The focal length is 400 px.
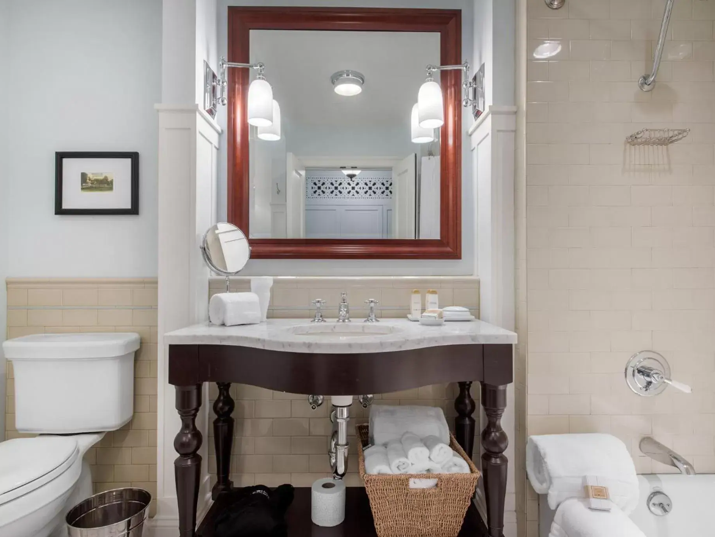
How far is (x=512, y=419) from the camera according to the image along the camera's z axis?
5.27 feet

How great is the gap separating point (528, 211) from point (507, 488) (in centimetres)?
109

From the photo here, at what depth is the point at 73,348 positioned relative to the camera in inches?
60.6

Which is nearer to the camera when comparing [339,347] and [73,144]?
[339,347]

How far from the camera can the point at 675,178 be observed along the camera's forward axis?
1542mm

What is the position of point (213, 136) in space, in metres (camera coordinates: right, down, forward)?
(-0.64, -0.58, 1.79)

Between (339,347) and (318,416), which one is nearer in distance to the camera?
(339,347)

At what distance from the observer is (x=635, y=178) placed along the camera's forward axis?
154cm

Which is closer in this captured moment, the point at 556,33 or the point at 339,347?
the point at 339,347

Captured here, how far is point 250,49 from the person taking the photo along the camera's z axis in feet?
6.09

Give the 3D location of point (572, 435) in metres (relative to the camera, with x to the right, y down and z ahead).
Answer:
(0.77, 0.60, 1.45)

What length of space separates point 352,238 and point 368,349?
787mm

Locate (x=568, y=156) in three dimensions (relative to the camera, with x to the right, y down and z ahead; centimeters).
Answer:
(80, -42, 153)

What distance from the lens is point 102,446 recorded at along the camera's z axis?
5.87ft

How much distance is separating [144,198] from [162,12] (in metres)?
0.79

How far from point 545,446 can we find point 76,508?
1.72m

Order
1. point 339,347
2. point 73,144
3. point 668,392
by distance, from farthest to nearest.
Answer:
point 73,144, point 668,392, point 339,347

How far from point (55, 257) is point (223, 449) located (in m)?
1.14

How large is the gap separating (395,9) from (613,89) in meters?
1.00

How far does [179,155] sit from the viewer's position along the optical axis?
5.23 ft

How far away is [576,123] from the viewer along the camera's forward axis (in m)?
1.53

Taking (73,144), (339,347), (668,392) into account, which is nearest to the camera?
(339,347)

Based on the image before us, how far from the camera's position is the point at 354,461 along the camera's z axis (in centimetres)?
177
